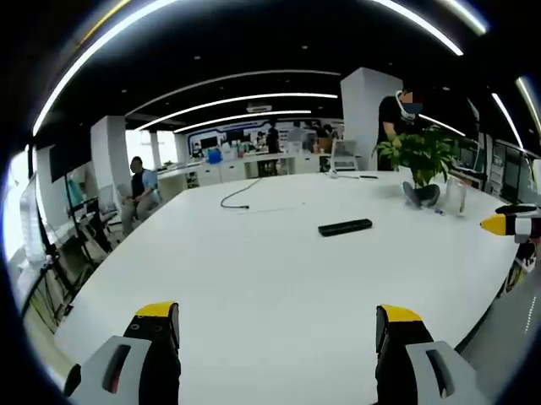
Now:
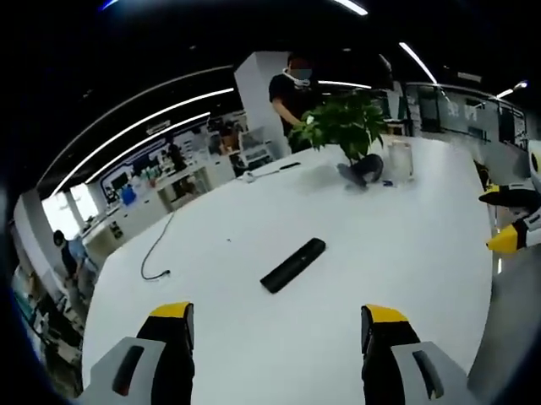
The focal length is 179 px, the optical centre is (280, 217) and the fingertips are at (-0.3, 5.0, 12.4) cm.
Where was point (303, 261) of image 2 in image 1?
[353, 227]
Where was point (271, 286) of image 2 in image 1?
[325, 231]
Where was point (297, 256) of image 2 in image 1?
[350, 223]
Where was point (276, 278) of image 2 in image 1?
[330, 229]
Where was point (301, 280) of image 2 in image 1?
[346, 237]
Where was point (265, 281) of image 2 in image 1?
[321, 228]
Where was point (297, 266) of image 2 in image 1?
[347, 228]
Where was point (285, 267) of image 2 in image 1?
[339, 225]
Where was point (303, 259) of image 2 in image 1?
[354, 226]
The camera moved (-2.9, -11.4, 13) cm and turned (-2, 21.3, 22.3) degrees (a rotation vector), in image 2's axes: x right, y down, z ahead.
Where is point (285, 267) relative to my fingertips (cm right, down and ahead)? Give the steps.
In image 1: (339, 225)
Lens distortion: small
With the camera's turn undone = (339, 225) rotated by (2, -21.3, -22.3) degrees = (270, 209)
Parallax in y = 209 − 267 = -58 px
Pixels from centre = 209 − 217 = -8 px
Depth = (focal length × move down − pixels from centre × move ahead) ÷ parallax = (179 × (-11.4) − (-8) × 13) ÷ (-58) = (-2040.6 − (-104)) ÷ (-58) = -1936.6 ÷ (-58) = 33.4 cm
Right of the camera ≈ 1.0 cm
Down from the camera ≈ 9.6 cm
Offset = (right, down, depth) − fingertips = (1.0, 9.6, 33.4) − (-0.3, 5.0, 12.4) = (1.3, 4.6, 21.0) cm
Between the fingers? no
